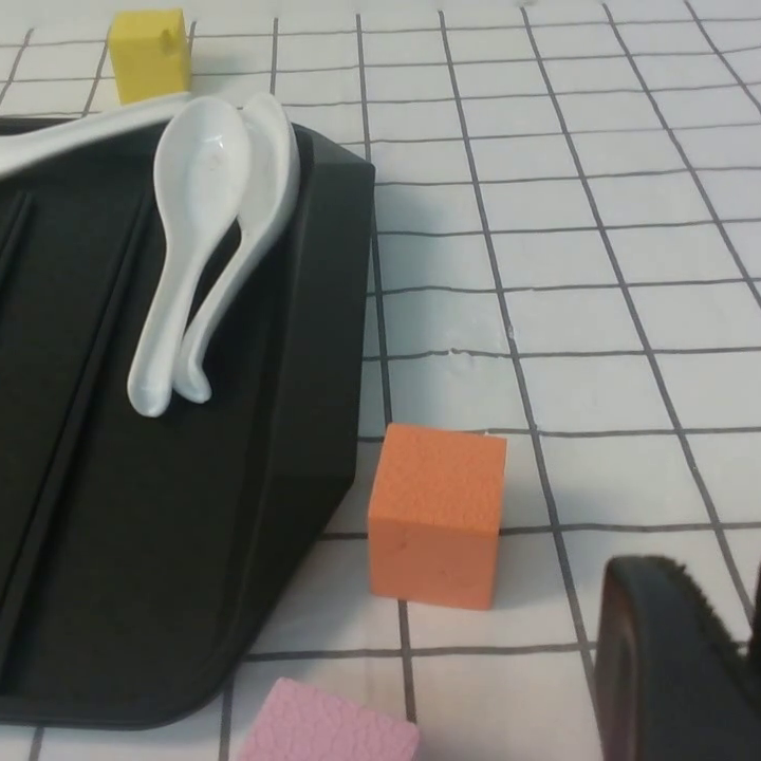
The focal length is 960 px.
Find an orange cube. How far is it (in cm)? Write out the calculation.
Pixel: (433, 514)
Edge pixels: (425, 601), (444, 431)
Size in the image = sqrt((444 - 425)^2 + (601 - 431)^2) = 171 px
Real size ≈ 4.3 cm
Depth = focal length * real size / size in the image = 960 * 4.3 / 171 = 24.1 cm
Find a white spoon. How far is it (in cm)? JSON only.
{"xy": [204, 141], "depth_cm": 38.2}
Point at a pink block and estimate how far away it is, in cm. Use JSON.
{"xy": [312, 727], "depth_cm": 19.8}
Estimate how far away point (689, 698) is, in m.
0.085
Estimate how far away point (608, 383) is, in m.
0.301
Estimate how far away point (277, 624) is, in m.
0.240
